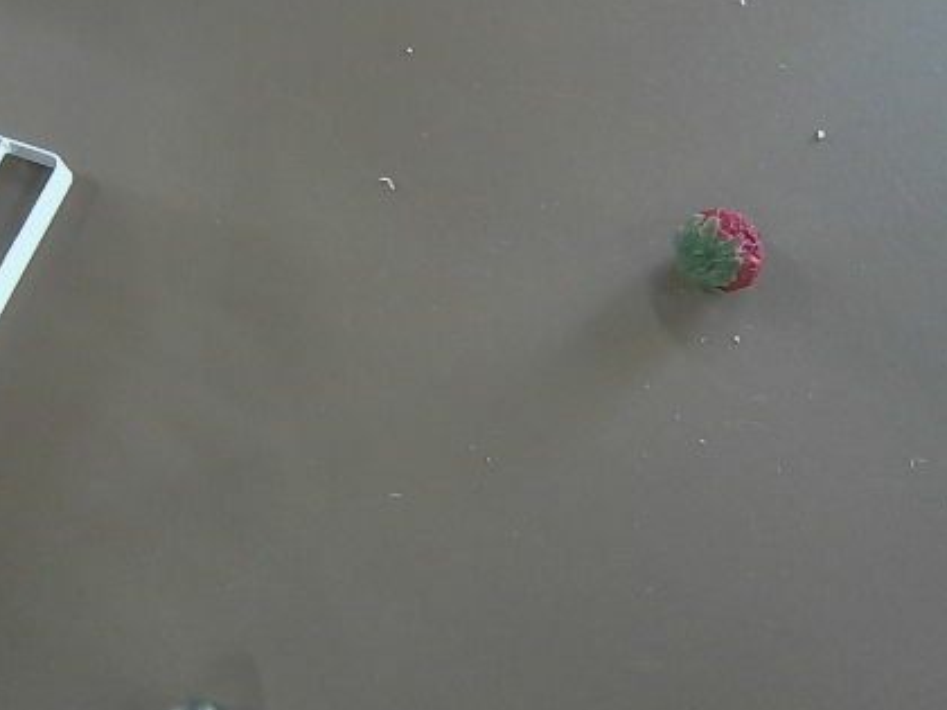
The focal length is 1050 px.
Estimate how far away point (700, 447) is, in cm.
37.8
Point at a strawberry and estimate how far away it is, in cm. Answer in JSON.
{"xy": [718, 244], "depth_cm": 38.0}
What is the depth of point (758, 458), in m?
0.377
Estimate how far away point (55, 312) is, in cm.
40.4
